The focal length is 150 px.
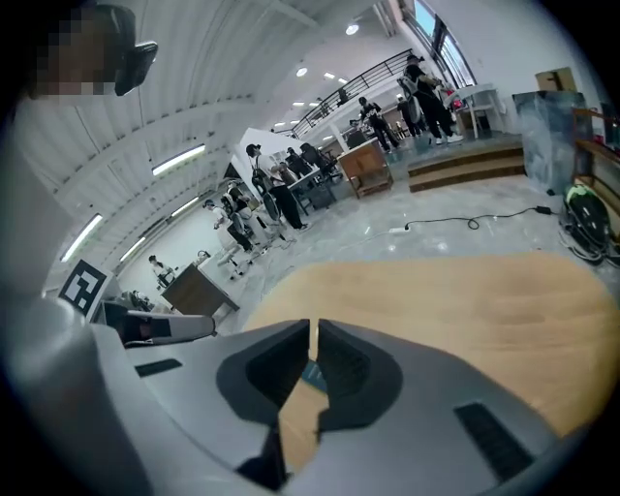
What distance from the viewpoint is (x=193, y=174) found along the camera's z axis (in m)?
3.213

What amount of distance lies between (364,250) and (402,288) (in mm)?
953

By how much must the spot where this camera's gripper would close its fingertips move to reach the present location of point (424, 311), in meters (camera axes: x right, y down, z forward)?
(0.215, 0.066, 0.118)

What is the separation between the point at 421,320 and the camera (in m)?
0.216

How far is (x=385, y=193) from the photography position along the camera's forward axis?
195.2 cm

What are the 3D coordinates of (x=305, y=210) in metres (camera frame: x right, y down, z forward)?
(-0.191, -0.830, 3.160)

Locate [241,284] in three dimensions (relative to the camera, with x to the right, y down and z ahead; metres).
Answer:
(-1.134, 0.564, 2.114)

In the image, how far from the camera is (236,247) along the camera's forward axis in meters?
2.508

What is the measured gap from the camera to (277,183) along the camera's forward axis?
2116mm

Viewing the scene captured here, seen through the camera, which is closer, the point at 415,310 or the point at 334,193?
the point at 415,310

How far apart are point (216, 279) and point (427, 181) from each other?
3.669 m

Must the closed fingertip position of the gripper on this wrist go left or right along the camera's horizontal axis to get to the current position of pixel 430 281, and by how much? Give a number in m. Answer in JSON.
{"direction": "right", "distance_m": 0.256}

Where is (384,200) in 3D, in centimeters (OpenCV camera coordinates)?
(92.9, -64.4, 179.1)

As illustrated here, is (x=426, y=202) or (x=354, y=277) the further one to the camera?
(x=426, y=202)

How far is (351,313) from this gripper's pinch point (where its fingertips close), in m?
0.251

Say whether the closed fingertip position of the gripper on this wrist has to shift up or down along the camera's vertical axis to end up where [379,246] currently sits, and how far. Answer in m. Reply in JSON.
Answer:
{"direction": "up", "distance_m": 0.067}

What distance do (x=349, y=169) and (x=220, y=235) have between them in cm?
257.1

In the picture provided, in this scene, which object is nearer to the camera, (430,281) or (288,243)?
(430,281)

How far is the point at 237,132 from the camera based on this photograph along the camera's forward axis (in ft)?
9.170

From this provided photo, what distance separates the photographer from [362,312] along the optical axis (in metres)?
0.304

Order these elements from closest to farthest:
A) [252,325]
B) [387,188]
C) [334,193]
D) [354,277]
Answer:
[354,277] < [252,325] < [387,188] < [334,193]

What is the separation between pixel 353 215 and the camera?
6.284 ft

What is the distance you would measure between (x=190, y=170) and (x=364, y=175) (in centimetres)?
432.0

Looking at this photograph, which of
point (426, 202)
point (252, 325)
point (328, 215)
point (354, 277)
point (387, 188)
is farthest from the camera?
point (328, 215)

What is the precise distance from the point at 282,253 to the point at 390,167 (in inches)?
86.29

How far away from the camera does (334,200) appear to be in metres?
2.916

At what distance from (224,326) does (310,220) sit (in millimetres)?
2221
